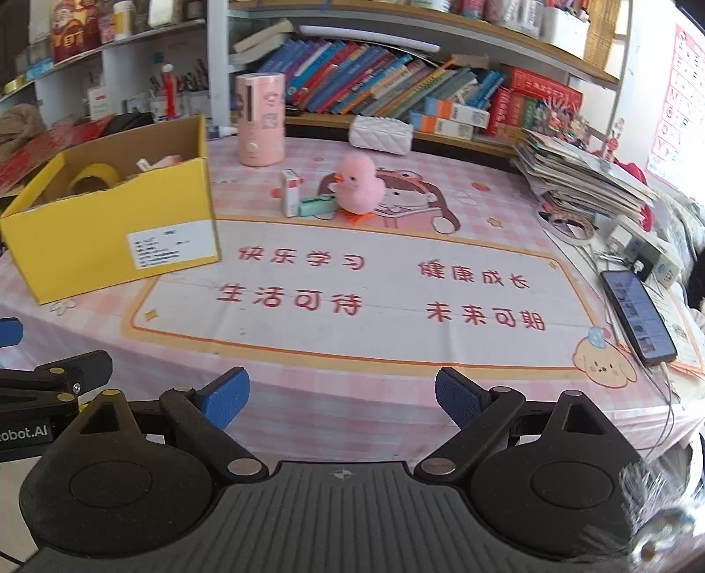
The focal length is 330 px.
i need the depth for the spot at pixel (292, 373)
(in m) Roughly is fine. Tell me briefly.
The spot at pixel (292, 373) sits 0.24 meters from the camera.

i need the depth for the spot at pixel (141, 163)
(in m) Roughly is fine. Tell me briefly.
The spot at pixel (141, 163) sits 0.34 meters from the camera.

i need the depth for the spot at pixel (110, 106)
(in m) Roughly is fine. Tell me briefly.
The spot at pixel (110, 106) sits 0.66 meters from the camera.

